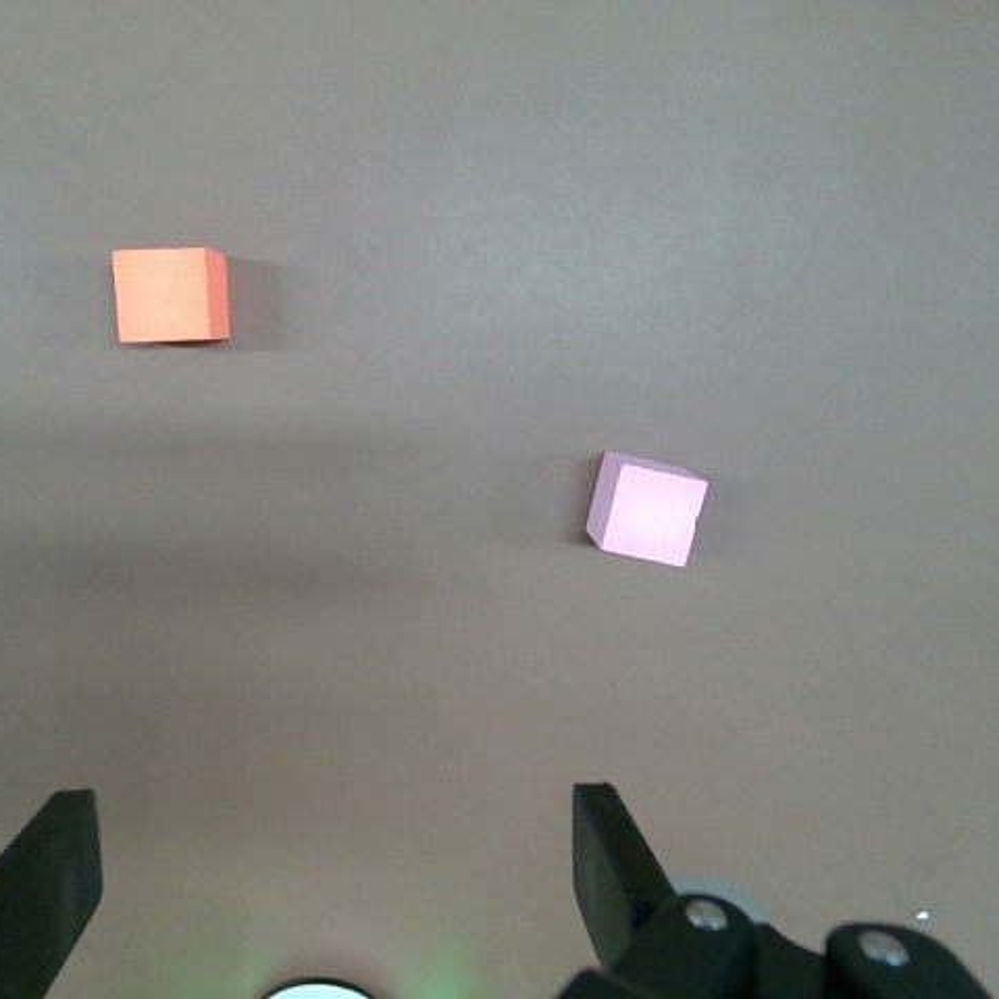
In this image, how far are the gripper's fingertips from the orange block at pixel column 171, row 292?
43.7 centimetres.
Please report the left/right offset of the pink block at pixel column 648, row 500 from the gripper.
Right: 18.7 centimetres.
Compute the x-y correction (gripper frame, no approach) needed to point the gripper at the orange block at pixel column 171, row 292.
Left: 13.1 centimetres, then up: 15.5 centimetres.
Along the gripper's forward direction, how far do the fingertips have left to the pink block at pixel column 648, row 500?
38.2 centimetres.
